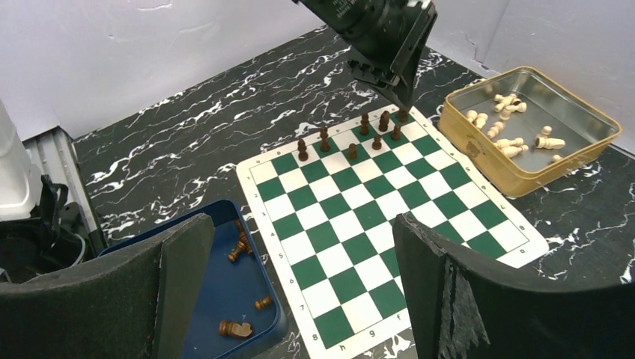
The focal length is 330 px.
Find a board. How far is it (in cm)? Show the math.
Pixel: (327, 201)
Opposite edges: (275, 268), (488, 182)
Apparent size = √((488 - 275)² + (268 - 182)²) = 230 px
Actual size ≈ 33.3 cm
Depth = focal length · actual size / apparent size = 330 · 33.3 / 230 = 47.8 cm
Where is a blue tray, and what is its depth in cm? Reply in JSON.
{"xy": [237, 283], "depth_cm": 41.7}
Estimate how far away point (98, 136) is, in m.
0.61
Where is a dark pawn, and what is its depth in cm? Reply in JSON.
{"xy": [377, 137], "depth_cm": 51.7}
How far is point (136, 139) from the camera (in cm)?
59.6
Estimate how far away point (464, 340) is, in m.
0.08
